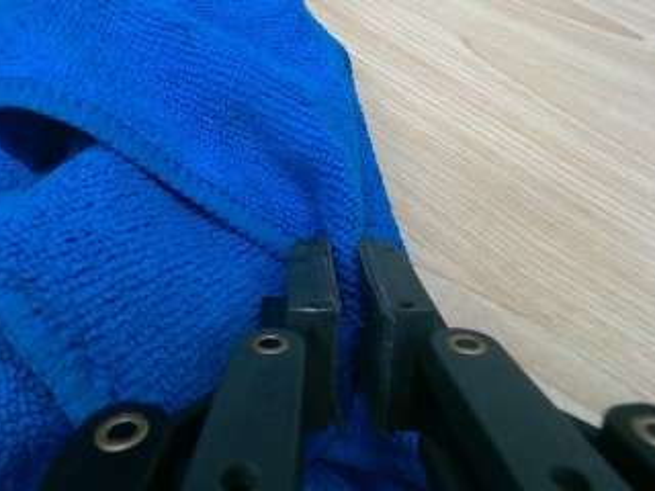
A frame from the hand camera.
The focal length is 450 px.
**Question:** Can you tell if the surface at [514, 82] is closer to the camera than the surface at [387, 318]?
**Answer:** No.

**Question:** Which lies at a shorter distance from the camera: the surface at [651, 195] or the surface at [148, 262]?
**Answer:** The surface at [148, 262].

**Question:** How far does the camera sit from the surface at [606, 99] in cm?
**Answer:** 17.4 centimetres.

